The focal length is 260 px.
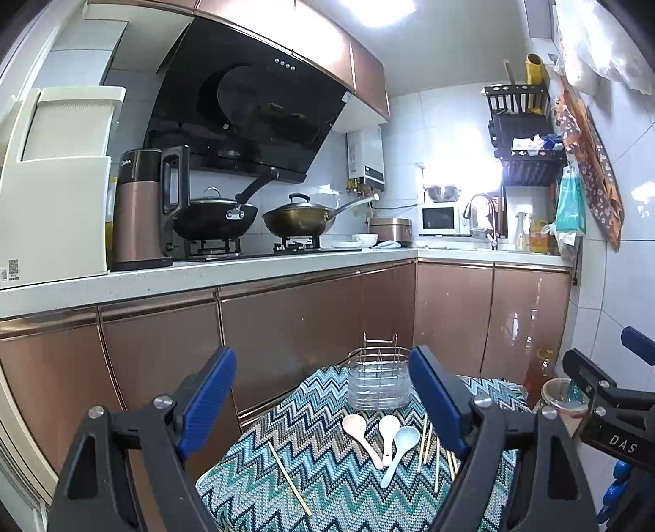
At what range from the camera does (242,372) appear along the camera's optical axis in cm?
56.0

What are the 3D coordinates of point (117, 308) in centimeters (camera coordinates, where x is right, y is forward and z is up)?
(-37.0, 34.1, -7.1)

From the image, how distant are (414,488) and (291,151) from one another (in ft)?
4.436

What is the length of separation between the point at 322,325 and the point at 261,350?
23.3 cm

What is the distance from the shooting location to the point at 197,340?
471mm

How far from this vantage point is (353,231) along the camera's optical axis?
190.8cm

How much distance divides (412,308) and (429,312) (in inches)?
3.95

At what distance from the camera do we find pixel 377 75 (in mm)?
1361

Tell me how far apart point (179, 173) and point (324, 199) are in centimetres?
127.0

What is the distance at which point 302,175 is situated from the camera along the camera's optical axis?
1380mm

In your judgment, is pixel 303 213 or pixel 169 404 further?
pixel 303 213

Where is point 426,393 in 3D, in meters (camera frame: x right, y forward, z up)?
(0.044, 0.097, -0.055)

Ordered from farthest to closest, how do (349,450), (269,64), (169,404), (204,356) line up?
1. (269,64)
2. (204,356)
3. (349,450)
4. (169,404)

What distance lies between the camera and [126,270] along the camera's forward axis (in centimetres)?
40.1

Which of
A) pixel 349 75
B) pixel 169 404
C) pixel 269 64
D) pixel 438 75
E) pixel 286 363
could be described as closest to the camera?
pixel 169 404

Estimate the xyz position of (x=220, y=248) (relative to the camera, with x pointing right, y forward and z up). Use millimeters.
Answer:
(-348, 791, 59)

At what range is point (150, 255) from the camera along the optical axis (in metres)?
0.437

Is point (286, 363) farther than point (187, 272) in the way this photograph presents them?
Yes

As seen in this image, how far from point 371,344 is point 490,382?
55.3cm

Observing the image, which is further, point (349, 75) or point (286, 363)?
point (349, 75)

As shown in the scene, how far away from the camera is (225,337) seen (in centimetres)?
52.5

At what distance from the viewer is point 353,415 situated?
0.476 meters

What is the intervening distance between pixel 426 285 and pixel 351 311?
678 mm
